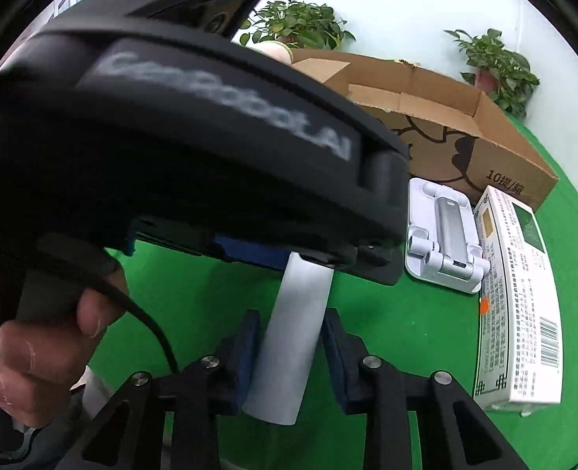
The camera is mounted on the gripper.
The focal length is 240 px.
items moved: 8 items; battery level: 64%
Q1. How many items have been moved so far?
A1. So far, 8 items have been moved.

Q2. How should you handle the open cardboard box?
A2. Gently, without crushing its sides

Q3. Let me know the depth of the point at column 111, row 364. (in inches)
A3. Close to 4.6in.

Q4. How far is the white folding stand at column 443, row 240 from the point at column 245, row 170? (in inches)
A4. About 6.3in.

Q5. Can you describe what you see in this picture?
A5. A black gripper holds a whitish cylindrical object over a green surface, with a white plastic device, a white box with printed text, an open cardboard box and potted plants beyond it, and a person's hand at the left.

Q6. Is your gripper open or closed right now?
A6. Closed around an object

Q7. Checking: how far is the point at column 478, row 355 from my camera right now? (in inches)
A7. Somewhere near 4.3in.

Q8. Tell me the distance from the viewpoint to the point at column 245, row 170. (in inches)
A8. Somewhere near 1.5in.

